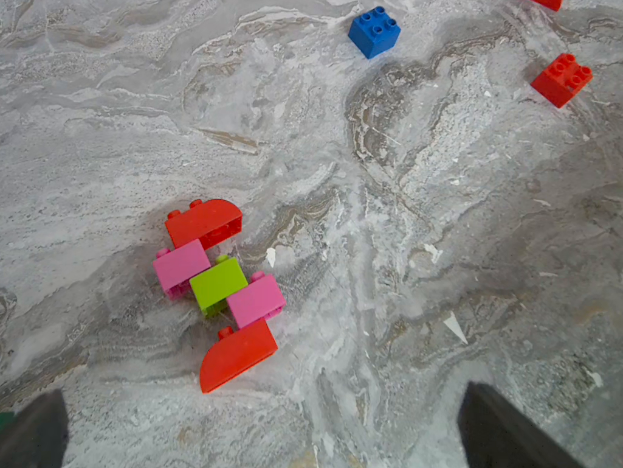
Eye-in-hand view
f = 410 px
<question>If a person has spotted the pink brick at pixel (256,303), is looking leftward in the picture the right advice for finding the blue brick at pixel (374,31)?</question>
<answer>No.</answer>
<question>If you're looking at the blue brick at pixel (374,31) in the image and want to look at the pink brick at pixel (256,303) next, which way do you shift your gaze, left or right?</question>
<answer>Left.</answer>
